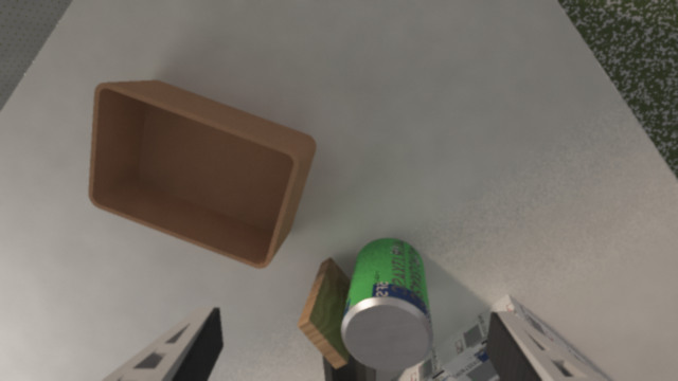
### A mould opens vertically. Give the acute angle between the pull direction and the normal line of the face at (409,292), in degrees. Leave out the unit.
90

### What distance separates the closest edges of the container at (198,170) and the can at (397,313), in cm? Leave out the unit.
8

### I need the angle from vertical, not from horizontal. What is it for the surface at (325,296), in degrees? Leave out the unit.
0

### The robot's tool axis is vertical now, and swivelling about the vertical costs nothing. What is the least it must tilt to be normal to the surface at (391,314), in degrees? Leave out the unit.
0

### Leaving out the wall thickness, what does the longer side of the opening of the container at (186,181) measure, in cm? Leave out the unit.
18

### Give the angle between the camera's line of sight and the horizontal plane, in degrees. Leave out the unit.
69

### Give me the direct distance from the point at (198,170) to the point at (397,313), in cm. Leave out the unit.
25

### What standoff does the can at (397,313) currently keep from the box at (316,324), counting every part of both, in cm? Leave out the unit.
1

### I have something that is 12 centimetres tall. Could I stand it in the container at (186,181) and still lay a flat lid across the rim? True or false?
False

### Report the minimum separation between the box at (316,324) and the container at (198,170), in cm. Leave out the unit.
5

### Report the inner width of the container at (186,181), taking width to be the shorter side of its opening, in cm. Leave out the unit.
11

